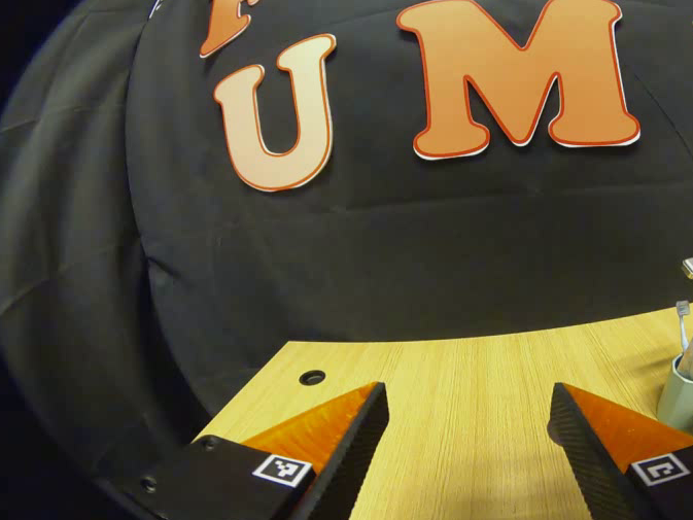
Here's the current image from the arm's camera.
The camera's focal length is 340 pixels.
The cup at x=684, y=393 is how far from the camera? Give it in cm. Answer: about 20.6 cm
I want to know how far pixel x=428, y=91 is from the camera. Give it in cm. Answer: about 45.8 cm
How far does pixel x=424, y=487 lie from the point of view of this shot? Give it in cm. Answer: about 33.4 cm
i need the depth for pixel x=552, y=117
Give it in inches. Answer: about 15.7 in
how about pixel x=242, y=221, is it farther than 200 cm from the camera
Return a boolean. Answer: false
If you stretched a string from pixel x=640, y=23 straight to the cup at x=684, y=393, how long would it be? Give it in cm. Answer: about 67.9 cm
